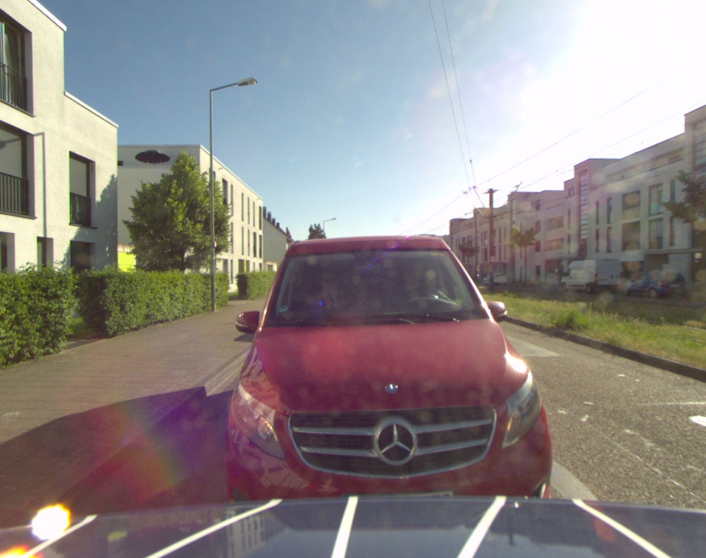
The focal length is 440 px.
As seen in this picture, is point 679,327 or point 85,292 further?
point 679,327

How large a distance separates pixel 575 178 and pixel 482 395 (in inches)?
2212

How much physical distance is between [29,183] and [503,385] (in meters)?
14.3

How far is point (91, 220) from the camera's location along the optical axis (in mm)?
15211

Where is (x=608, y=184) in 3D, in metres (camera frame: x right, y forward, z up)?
(24.67, 42.04, 9.12)

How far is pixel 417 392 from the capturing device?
231 cm

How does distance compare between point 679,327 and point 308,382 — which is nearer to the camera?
point 308,382

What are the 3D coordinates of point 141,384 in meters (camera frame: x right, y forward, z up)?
(-3.08, 6.37, -1.53)

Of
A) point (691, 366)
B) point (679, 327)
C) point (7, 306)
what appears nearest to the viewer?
point (691, 366)

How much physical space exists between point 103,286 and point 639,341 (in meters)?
11.0

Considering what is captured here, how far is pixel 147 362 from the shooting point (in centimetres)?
780

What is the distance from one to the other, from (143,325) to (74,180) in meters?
6.47

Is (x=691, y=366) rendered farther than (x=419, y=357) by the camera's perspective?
Yes

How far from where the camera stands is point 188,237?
16.3 metres

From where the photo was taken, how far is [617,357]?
7.50 m

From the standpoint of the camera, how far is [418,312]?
409 centimetres

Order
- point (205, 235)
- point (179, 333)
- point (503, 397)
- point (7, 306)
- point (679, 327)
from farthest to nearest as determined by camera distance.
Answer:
1. point (205, 235)
2. point (679, 327)
3. point (179, 333)
4. point (7, 306)
5. point (503, 397)

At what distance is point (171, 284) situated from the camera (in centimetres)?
1285

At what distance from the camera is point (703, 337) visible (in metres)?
10.4

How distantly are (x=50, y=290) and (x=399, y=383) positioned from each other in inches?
289

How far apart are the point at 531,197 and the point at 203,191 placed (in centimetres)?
5610

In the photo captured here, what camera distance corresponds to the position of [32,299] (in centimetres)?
715

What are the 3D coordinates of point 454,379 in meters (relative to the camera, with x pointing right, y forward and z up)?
(0.58, 2.47, -0.57)
